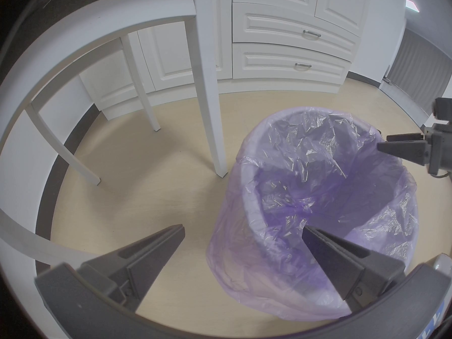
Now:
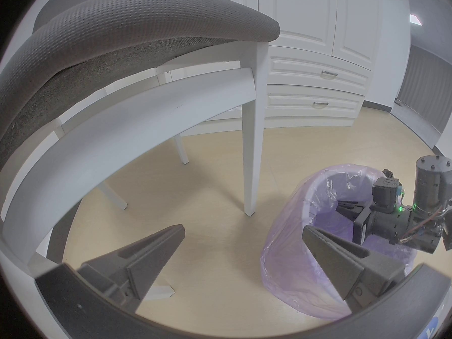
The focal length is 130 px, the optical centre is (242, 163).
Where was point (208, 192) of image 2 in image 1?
[178, 156]
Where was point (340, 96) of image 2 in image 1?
[324, 59]
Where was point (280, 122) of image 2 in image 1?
[259, 85]
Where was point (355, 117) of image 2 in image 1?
[340, 83]
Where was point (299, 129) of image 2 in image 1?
[280, 92]
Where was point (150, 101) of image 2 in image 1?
moved
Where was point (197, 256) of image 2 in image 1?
[167, 224]
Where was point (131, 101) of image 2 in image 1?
moved
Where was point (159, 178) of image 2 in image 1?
[130, 148]
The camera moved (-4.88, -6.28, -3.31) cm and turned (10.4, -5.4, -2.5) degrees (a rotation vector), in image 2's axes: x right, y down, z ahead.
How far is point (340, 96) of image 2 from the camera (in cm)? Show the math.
Match in image 1: (324, 59)
Lens distortion: too large to triangulate
Depth ~ 63.8 cm
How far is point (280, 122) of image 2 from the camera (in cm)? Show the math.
Match in image 1: (259, 85)
Lens distortion: too large to triangulate
Depth ~ 76.4 cm
